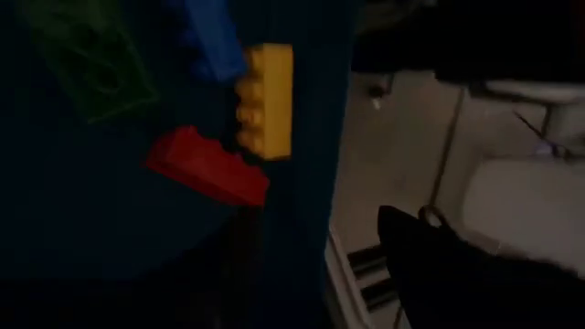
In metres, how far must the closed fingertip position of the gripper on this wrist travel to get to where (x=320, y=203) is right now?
0.067

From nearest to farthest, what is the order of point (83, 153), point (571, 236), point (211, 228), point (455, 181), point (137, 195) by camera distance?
point (83, 153)
point (137, 195)
point (211, 228)
point (571, 236)
point (455, 181)

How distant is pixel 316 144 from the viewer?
175mm

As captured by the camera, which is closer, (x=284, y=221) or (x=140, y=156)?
(x=140, y=156)

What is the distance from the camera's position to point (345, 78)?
0.154m

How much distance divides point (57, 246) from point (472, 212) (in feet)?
7.346

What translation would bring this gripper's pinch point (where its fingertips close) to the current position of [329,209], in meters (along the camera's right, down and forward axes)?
(0.010, 0.006, 0.063)

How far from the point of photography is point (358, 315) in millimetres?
196

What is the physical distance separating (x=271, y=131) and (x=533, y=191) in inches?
79.75

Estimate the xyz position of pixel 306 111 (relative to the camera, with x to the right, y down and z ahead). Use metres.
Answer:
(0.007, -0.034, 0.177)

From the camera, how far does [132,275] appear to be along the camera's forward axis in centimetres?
17.9

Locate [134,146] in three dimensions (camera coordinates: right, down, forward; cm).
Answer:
(-8.8, -1.1, 16.2)

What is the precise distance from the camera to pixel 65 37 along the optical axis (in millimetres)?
114

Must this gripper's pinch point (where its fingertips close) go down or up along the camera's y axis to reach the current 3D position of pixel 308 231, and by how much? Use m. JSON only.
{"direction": "down", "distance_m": 0.022}

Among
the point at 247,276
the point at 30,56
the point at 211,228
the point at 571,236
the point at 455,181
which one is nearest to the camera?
the point at 247,276

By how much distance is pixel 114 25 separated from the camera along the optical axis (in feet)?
0.395

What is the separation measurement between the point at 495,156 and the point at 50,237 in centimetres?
243.3

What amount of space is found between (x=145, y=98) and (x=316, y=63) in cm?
9.2

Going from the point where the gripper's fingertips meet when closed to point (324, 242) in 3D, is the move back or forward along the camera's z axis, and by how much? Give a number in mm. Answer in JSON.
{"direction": "forward", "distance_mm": 70}

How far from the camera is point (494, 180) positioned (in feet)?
5.987

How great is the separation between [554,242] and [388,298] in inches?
70.96

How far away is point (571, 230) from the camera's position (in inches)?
59.82

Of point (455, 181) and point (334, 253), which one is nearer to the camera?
point (334, 253)

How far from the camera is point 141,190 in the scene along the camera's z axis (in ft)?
0.558

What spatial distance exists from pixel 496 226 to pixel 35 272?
2.203m

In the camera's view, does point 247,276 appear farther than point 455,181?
No

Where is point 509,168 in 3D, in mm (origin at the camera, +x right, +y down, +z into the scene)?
(1295, 8, 1762)
